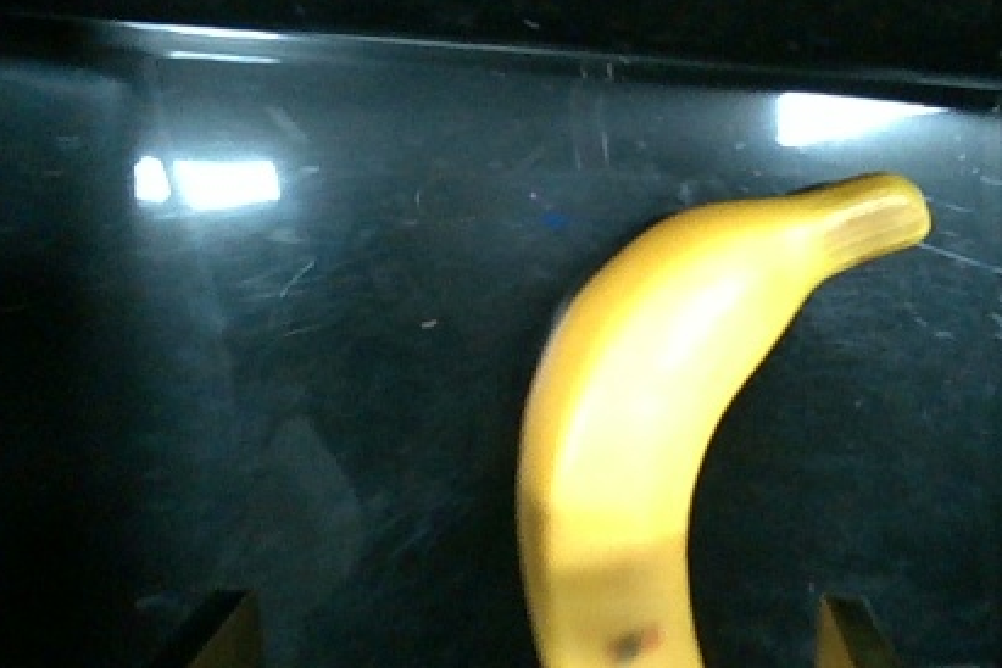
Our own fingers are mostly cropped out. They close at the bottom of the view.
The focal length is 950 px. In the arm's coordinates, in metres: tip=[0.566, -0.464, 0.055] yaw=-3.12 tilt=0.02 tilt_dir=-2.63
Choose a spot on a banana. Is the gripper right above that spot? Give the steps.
Banana: pixel (657, 344)
Where the gripper would land: (542, 601)
Offset right in the image ≈ 0.023 m
Offset up in the image ≈ 0.049 m
Image right, in the arm's axes = (cos(yaw), sin(yaw)) = (cos(-3.12), sin(-3.12)) = (-1.000, -0.022)
Image up, in the arm's axes = (-sin(yaw), cos(yaw)) = (0.022, -1.000)
Move = offset right * image right + offset up * image up = 0.023 * (-1.000, -0.022) + 0.049 * (0.022, -1.000) = (-0.022, -0.050) m
New position = tip + move = (0.566, -0.464) + (-0.022, -0.050) = (0.544, -0.514) m
Distance to move = sqrt((-0.022)^2 + (-0.050)^2) = 0.055 m
Lined up (within 0.02 m)? 0.055 >= 0.02, so no
